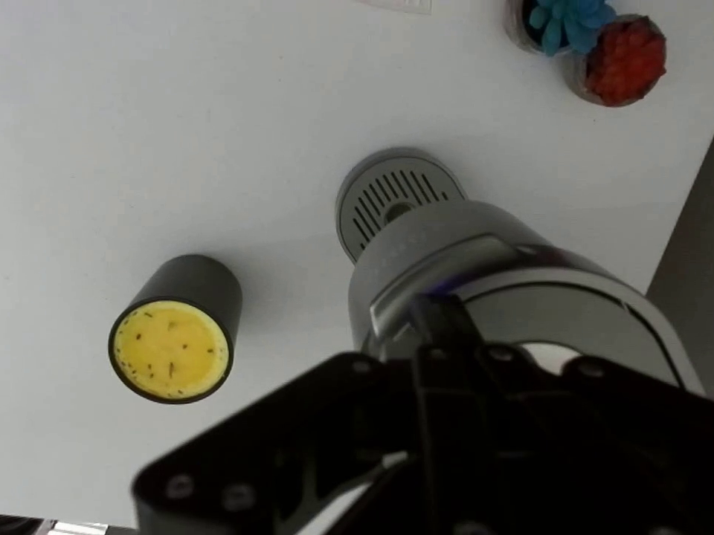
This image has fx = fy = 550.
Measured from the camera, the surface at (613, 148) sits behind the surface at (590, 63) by 9 centimeters.
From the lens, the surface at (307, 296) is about 52 centimeters away.
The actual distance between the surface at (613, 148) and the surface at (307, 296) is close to 31 centimeters.
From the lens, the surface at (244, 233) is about 49 centimeters away.
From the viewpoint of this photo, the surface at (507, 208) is 50 centimeters away.
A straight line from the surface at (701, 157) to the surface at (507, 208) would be 18 centimeters long.
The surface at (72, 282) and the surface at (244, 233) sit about 16 centimeters from each other.
